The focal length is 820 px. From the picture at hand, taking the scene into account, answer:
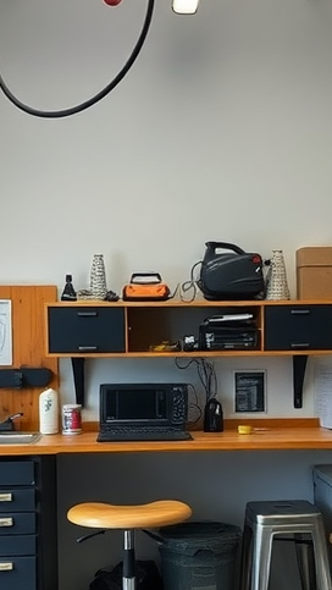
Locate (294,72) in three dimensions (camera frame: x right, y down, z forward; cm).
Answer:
(66, -112, 427)

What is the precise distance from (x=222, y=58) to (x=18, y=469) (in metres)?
2.28

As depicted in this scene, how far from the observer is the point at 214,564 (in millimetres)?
3601

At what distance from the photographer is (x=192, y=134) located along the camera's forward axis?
166 inches

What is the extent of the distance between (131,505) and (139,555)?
10.0 inches

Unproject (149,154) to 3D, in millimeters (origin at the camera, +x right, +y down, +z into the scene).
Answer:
(-80, -696, 4207)

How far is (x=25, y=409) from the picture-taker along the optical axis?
13.4ft

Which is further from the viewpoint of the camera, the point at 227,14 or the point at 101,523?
the point at 227,14

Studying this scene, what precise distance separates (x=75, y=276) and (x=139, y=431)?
90 cm

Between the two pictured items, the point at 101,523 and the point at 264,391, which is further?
the point at 264,391

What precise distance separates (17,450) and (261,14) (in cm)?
249

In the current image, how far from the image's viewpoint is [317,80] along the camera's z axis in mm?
4263

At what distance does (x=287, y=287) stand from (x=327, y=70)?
1.16 metres

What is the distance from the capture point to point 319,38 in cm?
428

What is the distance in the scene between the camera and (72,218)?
13.7ft

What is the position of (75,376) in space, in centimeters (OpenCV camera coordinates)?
(-45, 41, 407)

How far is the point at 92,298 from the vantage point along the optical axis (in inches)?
156

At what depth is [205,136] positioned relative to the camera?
13.9 ft

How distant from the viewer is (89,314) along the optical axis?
12.6ft

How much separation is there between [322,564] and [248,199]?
1.83m
